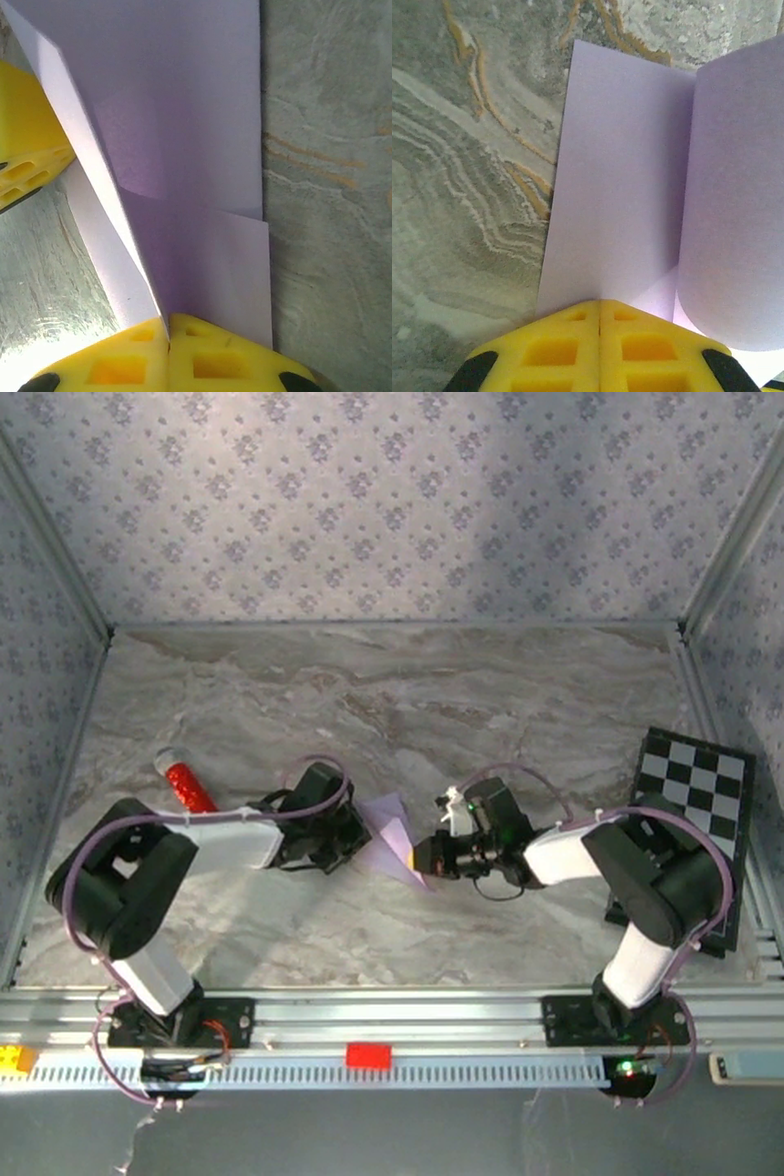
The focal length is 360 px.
Distance, please: fingertips to the paper at [173, 99]. Use centimetres. Tell me briefly.

6.0cm from the fingertips.

